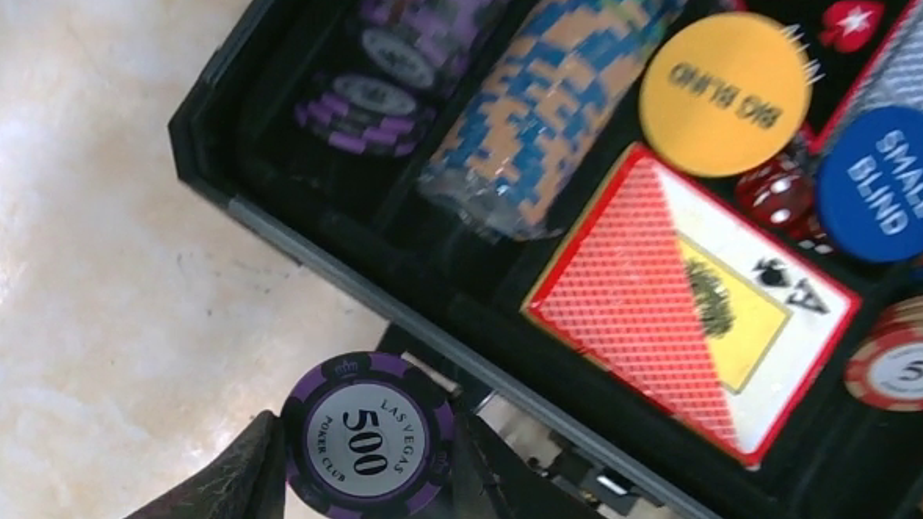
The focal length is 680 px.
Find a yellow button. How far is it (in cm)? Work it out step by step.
Pixel: (724, 93)
Opposite edges: (640, 109), (807, 80)
Size in the image = sqrt((807 - 640)^2 + (109 - 80)^2) = 169 px
True size ≈ 4.8 cm
Distance = focal length * true size / size in the image = 680 * 4.8 / 169 = 19.3 cm
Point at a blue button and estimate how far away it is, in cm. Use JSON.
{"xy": [890, 179], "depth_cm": 21.2}
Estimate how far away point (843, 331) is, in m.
0.219
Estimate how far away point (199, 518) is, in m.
0.087
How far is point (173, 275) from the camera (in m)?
0.236
